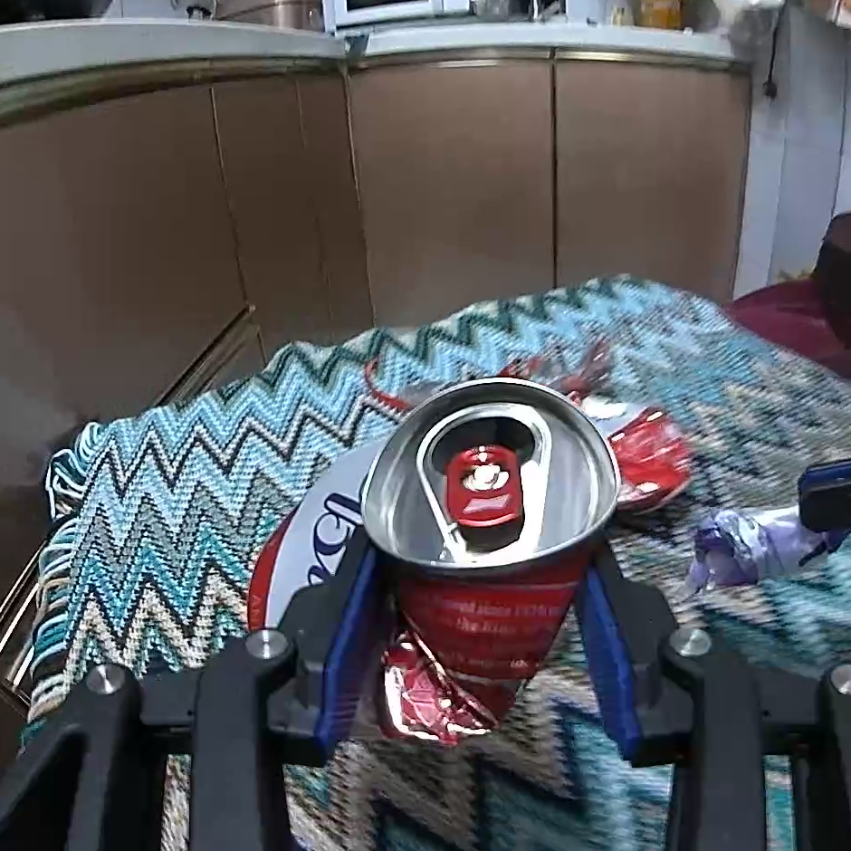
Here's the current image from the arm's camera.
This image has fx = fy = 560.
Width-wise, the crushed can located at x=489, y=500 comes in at 4.5 centimeters.
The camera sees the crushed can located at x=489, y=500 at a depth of 10.8 centimeters.
